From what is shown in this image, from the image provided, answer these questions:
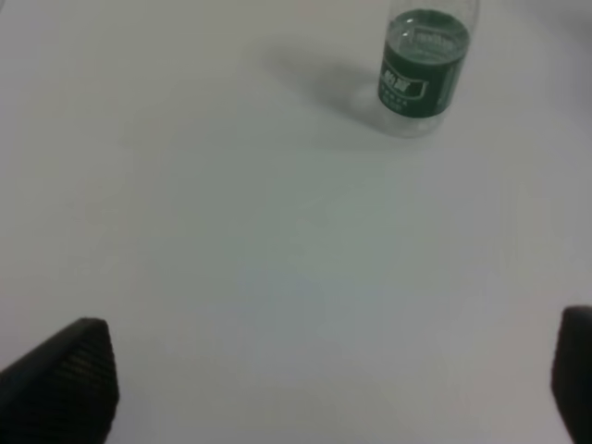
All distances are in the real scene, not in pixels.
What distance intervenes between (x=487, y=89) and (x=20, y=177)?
0.373 meters

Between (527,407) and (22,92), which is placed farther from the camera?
(22,92)

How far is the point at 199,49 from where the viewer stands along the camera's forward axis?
0.499m

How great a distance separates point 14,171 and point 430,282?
0.987 feet

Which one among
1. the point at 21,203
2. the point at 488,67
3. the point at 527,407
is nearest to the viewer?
the point at 527,407

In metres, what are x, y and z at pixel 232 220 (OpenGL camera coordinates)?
(-0.047, 0.003, -0.384)

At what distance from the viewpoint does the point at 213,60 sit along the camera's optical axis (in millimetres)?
490

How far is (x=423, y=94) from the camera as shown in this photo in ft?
1.286

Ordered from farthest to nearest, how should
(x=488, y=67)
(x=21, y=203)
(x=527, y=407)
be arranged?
(x=488, y=67) → (x=21, y=203) → (x=527, y=407)

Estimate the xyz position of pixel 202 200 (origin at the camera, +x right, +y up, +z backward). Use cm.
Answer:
(-7.0, 1.7, -39.4)

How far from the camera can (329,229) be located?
38.2cm

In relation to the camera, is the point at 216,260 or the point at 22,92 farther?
the point at 22,92

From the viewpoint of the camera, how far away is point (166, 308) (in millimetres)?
341

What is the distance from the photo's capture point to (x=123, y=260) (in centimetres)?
36.1

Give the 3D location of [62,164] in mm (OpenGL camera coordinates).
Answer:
(-174, 44, -411)

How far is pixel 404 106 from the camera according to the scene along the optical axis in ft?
1.329

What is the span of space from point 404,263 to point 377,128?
5.05 inches

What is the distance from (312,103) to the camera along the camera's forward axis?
461mm

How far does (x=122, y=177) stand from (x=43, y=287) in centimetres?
9.7

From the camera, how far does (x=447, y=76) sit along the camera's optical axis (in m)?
0.383

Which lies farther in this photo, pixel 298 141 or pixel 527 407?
pixel 298 141

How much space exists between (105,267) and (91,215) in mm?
46

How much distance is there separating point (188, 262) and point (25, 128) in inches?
7.23
